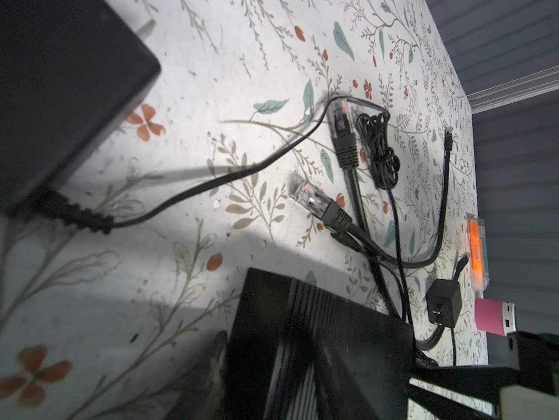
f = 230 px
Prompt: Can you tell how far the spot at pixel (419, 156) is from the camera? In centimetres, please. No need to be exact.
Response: 31 cm

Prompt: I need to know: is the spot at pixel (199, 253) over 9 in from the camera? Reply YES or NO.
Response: NO

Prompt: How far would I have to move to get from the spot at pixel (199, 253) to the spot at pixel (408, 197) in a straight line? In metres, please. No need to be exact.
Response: 0.25 m

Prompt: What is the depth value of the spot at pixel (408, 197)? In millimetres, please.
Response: 270 mm

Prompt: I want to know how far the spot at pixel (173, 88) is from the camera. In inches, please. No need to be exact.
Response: 4 in

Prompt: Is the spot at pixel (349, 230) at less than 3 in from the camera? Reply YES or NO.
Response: NO

